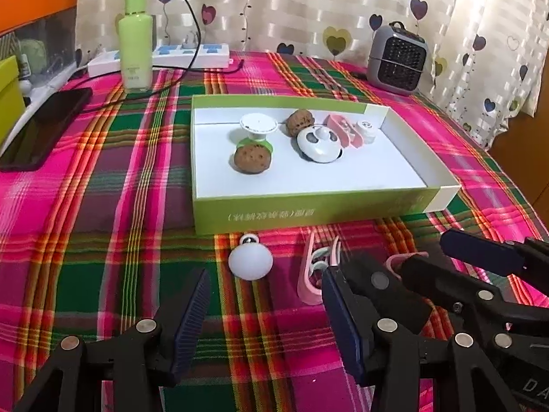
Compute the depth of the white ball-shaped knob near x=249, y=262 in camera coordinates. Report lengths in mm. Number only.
149
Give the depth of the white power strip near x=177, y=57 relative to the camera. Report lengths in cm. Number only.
37.5
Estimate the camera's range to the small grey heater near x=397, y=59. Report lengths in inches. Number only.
16.0
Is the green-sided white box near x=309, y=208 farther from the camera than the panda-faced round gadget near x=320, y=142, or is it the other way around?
panda-faced round gadget
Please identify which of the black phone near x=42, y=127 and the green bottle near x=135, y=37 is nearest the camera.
black phone
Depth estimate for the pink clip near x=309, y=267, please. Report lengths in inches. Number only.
6.2
